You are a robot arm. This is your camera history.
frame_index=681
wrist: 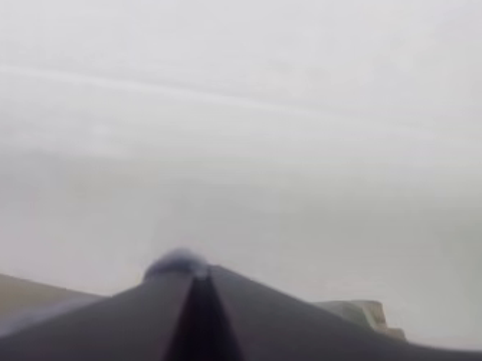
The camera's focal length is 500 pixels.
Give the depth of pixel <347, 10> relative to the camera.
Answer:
roughly 540 mm
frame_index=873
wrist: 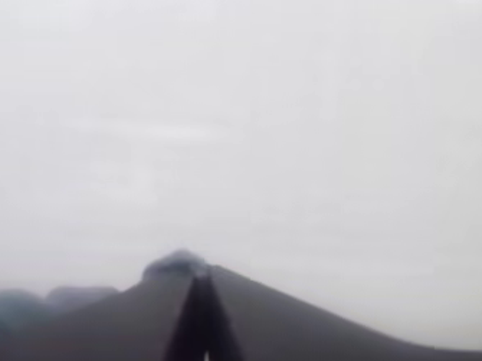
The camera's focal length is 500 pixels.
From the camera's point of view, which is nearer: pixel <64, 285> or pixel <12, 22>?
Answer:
pixel <12, 22>
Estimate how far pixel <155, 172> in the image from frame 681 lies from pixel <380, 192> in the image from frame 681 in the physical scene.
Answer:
roughly 299 mm
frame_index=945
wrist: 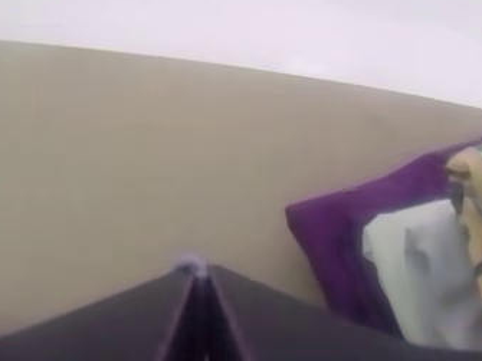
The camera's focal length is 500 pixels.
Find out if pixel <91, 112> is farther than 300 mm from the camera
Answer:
yes
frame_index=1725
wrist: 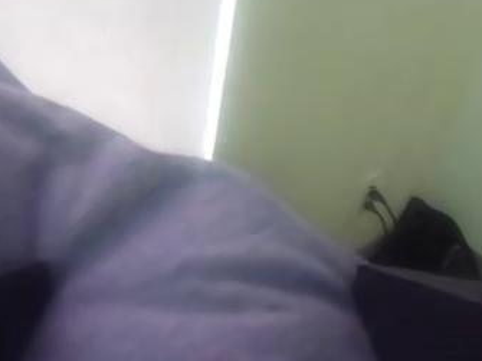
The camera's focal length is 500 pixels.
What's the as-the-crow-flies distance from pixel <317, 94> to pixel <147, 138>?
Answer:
roughly 351 mm
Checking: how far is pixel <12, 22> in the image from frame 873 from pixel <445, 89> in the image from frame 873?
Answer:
roughly 530 mm
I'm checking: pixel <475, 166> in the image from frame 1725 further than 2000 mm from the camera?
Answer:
no
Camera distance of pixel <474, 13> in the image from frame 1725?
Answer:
roughly 1149 mm
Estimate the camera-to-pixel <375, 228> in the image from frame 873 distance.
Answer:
roughly 621 mm
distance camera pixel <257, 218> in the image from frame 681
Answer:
roughly 656 mm
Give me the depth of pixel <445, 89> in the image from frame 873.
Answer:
roughly 554 mm
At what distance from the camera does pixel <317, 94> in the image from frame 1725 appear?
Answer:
roughly 884 mm
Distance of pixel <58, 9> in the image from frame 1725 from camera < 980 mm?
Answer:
yes
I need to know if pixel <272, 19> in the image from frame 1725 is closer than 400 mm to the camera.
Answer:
no
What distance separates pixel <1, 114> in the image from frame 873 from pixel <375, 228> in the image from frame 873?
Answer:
roughly 501 mm
